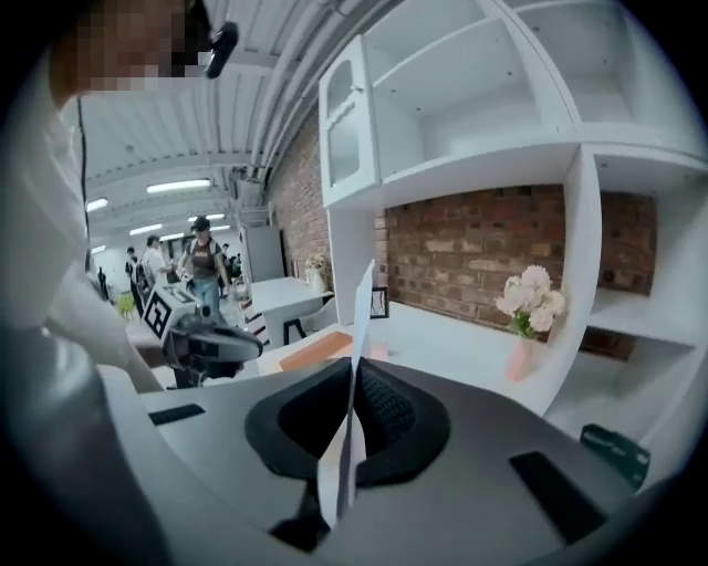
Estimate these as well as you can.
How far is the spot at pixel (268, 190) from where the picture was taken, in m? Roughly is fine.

3.01 meters or so.

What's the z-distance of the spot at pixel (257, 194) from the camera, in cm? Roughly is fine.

Roughly 345 centimeters from the viewpoint.

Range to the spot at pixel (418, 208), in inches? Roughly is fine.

Maybe 25 inches.

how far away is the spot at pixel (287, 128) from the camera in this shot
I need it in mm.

I'd estimate 1448 millimeters.

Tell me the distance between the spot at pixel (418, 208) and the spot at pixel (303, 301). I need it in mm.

~973 millimeters

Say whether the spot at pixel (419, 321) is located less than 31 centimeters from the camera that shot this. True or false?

False.

